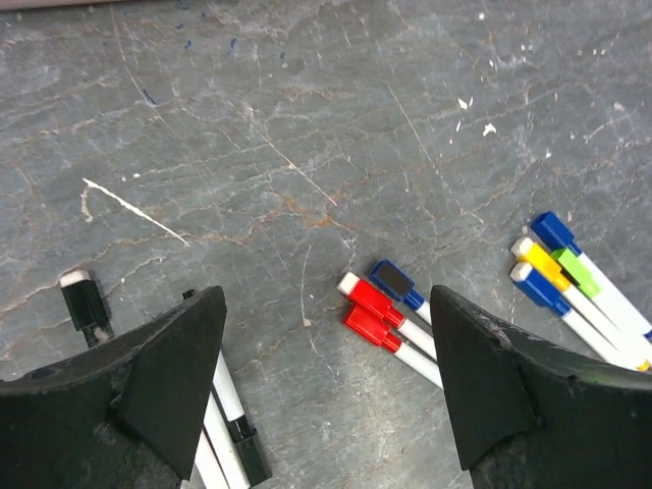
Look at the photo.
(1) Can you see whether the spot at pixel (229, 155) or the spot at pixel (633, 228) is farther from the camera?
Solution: spot at pixel (633, 228)
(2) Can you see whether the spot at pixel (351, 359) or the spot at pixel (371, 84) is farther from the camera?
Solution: spot at pixel (371, 84)
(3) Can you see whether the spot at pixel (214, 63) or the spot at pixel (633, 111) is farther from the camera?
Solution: spot at pixel (633, 111)
